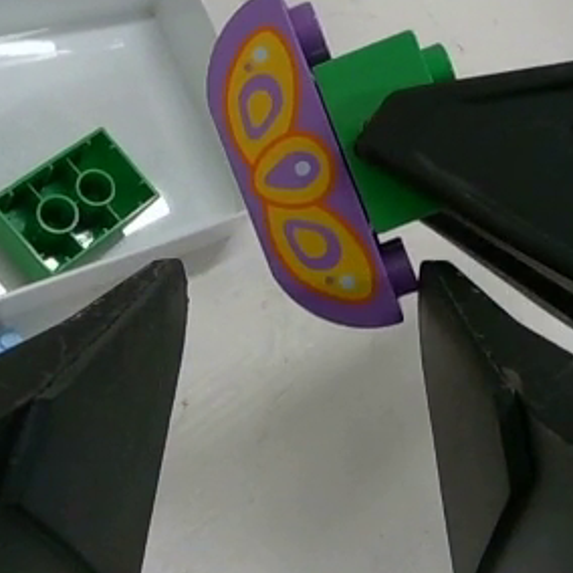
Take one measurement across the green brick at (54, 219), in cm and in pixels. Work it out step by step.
Real size ≈ 5.0 cm
Opposite edges: (5, 253), (131, 166)
Apparent size = √((131 − 5)² + (253 − 166)²) = 153 px
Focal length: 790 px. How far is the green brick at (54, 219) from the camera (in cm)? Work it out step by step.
Distance from the camera = focal length × real size / apparent size = 790 × 5.0 / 153 = 25.8 cm
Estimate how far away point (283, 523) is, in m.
0.279
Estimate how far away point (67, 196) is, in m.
0.266
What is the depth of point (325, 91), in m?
0.139
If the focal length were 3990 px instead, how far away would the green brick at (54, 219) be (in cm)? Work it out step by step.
Distance from the camera = focal length × real size / apparent size = 3990 × 5.0 / 153 = 130.4 cm
